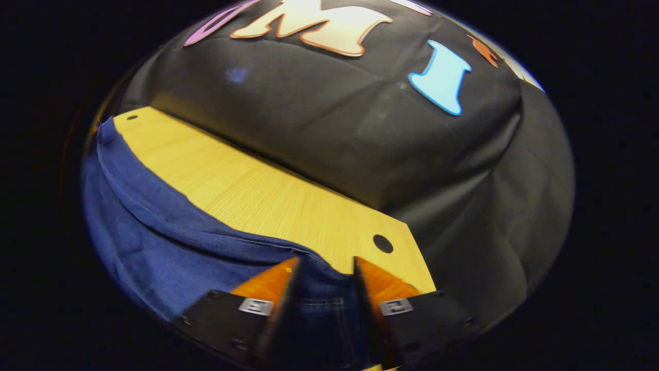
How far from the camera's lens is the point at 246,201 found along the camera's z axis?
235mm

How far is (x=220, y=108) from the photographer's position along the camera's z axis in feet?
0.878

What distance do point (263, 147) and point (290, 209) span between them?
181 millimetres

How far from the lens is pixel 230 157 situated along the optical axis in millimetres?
299

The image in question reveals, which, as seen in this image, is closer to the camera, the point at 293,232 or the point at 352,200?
the point at 293,232

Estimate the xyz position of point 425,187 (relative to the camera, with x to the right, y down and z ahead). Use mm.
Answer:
(276, -7, 422)

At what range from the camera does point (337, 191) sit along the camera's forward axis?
41.0cm

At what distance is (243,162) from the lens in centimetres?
31.1

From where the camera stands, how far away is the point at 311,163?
36.1 cm

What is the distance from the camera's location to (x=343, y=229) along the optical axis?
0.300 metres

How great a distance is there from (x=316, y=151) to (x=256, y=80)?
0.226m

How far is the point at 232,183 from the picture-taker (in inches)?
9.69

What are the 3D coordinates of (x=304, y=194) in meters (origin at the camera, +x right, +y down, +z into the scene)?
(-0.053, 0.010, 0.332)

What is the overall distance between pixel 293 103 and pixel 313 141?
9.8cm

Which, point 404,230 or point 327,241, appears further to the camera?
point 404,230

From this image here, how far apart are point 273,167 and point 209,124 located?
22.1 cm

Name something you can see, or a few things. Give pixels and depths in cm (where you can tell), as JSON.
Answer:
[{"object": "table", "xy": [258, 196], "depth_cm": 25.7}, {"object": "jeans", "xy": [154, 232]}]
